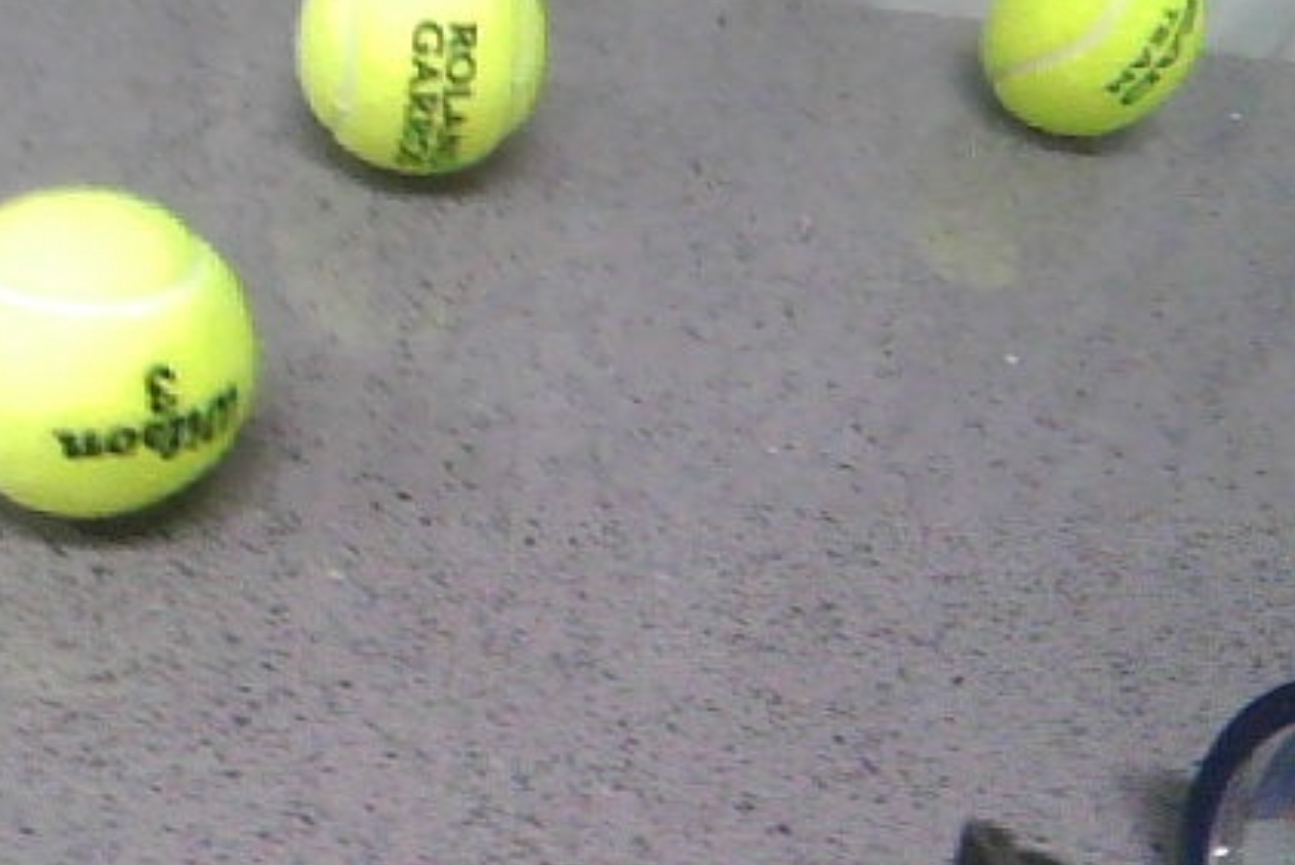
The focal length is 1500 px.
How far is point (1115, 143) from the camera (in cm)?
51.3
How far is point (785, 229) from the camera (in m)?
0.449
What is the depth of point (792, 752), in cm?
32.1
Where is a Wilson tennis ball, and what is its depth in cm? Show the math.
Pixel: (84, 358)
Edges: (83, 189), (83, 518)
Span in the image = 518 − 189 = 329 px
True span ≈ 6.5 cm
Depth = focal length × true span ÷ span in the image = 1500 × 6.5 ÷ 329 = 29.6 cm
